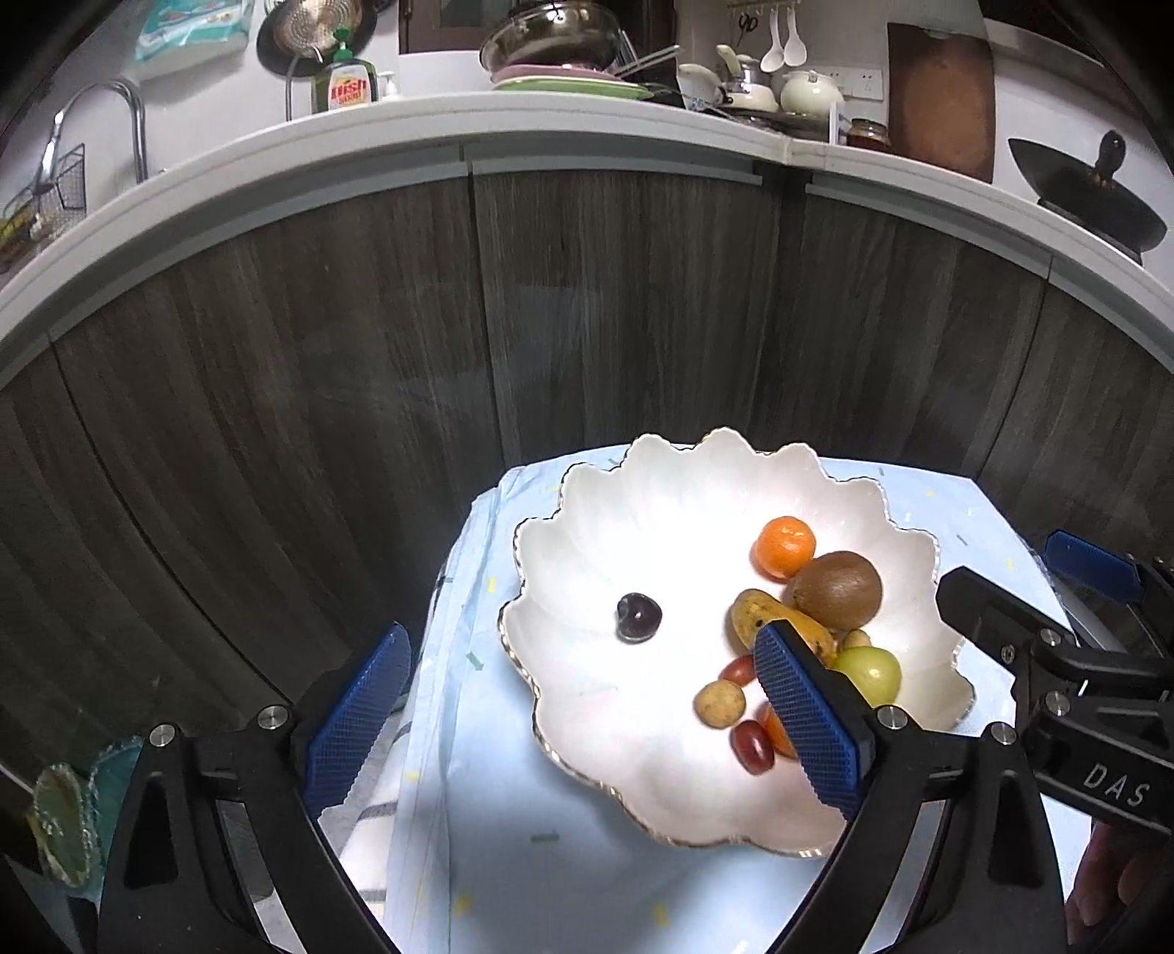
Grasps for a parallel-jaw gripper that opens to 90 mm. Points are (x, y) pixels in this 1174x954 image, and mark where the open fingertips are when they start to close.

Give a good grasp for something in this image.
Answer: [[598, 618], [674, 631]]

